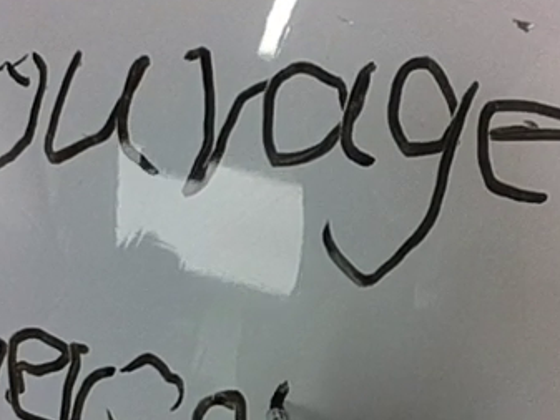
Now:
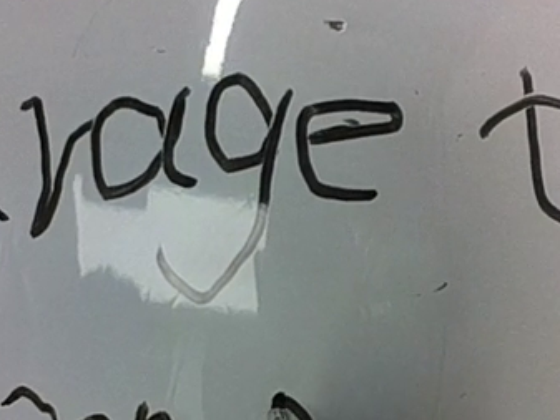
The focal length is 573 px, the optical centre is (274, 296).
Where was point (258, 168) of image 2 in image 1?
[438, 156]
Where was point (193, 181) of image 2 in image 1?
[370, 160]
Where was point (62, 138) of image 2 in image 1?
[230, 96]
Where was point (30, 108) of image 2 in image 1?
[196, 59]
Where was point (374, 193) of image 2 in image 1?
[544, 197]
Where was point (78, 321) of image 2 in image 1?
[226, 290]
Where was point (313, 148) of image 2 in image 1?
[492, 144]
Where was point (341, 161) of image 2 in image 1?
[517, 161]
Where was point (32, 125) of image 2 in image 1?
[196, 77]
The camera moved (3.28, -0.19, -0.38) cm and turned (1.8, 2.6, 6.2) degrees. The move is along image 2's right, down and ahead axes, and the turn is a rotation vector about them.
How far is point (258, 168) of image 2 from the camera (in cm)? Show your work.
Match in image 1: (438, 156)
Lens distortion: too large to triangulate
Depth: about 13.4 cm
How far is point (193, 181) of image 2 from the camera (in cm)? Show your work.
Match in image 1: (370, 160)
Lens distortion: small
Without the rotation = (370, 160) rotated by (-1.8, -2.6, -6.2) degrees = (329, 172)
Parallax in x = 329 - 193 = 136 px
Pixels from centre = 329 - 274 = 55 px
Depth = (focal length * move right - pixels from centre * move ahead) / parallax = (573 * 3.28 - 55 * (-0.38)) / 136 = (1879.44 - (-20.9)) / 136 = 1900.34 / 136 = 14.0 cm
